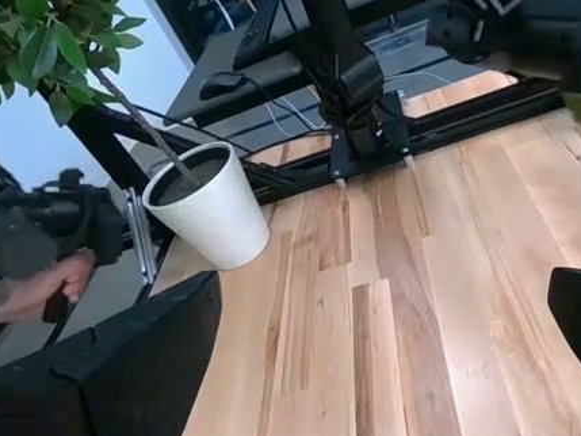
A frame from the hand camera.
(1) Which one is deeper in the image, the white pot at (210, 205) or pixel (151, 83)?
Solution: Pixel (151, 83) lies farther out.
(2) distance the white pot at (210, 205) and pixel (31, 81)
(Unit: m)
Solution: It comes to 0.213 metres.
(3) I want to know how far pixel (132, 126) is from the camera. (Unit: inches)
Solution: It's roughly 25.7 inches from the lens.
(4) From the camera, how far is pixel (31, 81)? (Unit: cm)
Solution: That's 44.0 centimetres.
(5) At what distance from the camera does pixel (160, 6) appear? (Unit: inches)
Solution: 138.5 inches.
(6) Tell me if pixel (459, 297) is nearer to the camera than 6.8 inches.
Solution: no
